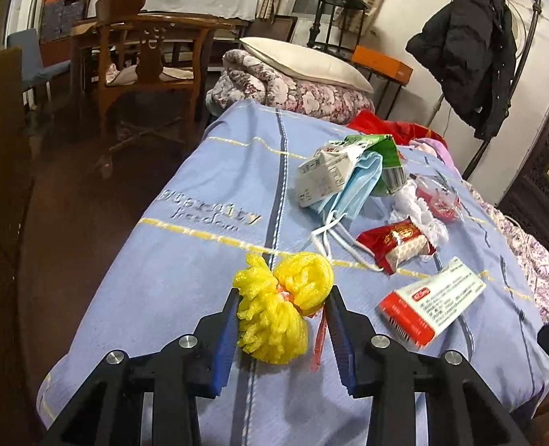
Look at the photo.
Pixel column 134, row 164 has a depth from the camera of 1056mm.
In this image, the depth of pixel column 382, row 149 is roughly 194mm.
From where the picture was taken, pixel column 422, row 82 is about 1245mm away.
The estimated depth of pixel column 412, row 149 from the camera is 500mm.
Seen from the camera, pixel column 358, row 158 lies at a depth of 171mm.
Comparing how far pixel column 459, row 203 and pixel column 269, row 24 are from the camera, the farther is pixel column 269, row 24.
Between pixel column 382, row 149 and pixel column 358, row 158, the distance is 41mm.
